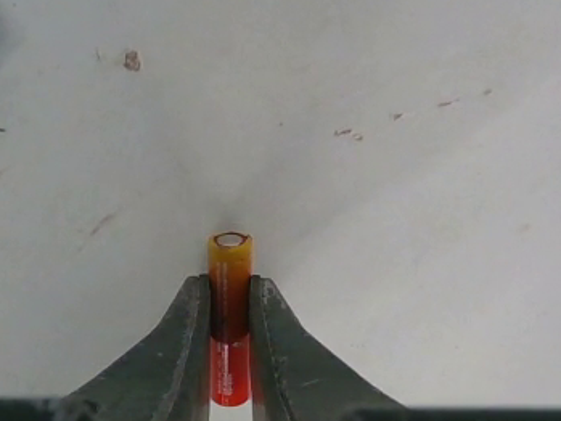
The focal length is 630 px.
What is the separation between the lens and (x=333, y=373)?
0.291 ft

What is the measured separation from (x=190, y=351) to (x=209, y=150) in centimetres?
6.0

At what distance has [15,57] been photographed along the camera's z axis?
0.12 m

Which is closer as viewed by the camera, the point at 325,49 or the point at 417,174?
the point at 325,49

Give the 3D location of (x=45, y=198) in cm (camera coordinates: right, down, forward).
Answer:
(-5.0, -0.3, 13.2)

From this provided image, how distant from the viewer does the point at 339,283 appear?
0.572ft

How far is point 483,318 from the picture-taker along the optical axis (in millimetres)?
204

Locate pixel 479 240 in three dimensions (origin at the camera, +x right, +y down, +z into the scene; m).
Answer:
(0.059, 0.009, 0.192)

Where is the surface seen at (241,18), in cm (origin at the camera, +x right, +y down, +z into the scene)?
(-0.9, -4.2, 13.9)

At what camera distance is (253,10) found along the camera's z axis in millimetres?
139

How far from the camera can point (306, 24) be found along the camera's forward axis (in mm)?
146

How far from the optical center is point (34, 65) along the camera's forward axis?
4.83 inches

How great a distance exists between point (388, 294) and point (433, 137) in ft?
0.15

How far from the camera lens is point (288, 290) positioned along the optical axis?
0.549 ft

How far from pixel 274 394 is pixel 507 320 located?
0.488 ft

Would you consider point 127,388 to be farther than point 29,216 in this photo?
No

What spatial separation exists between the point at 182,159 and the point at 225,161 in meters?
0.01

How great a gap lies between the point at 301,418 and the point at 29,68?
0.09 m

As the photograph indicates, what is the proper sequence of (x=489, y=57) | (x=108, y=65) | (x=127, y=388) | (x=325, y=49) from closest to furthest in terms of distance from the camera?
(x=127, y=388), (x=108, y=65), (x=325, y=49), (x=489, y=57)

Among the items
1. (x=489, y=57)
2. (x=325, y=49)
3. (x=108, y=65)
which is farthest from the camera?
(x=489, y=57)

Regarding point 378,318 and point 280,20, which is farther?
point 378,318

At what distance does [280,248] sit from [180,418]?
0.10m

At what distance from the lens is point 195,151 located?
0.471ft
